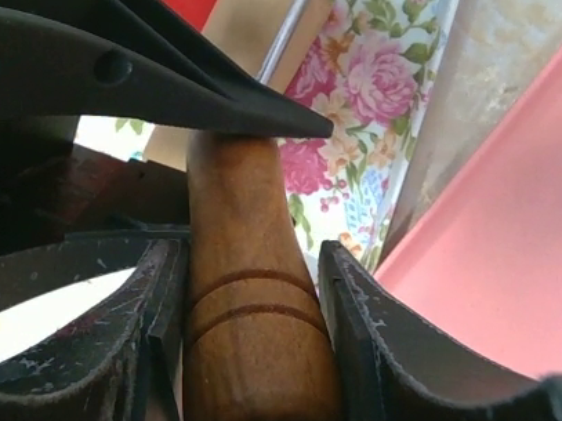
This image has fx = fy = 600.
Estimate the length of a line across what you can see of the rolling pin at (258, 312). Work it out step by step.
Physical size ~ 2.4 cm
Opposite edges: (188, 312), (321, 312)
Size in the image = 321 - 188 = 133 px
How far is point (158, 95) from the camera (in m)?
0.143
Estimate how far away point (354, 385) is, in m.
0.094
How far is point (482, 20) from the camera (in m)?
0.215
